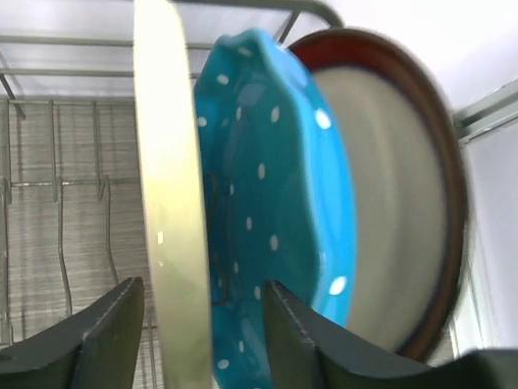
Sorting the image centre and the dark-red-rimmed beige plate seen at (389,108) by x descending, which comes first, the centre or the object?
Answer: the object
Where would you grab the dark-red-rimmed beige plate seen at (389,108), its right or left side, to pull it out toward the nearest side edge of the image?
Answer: right
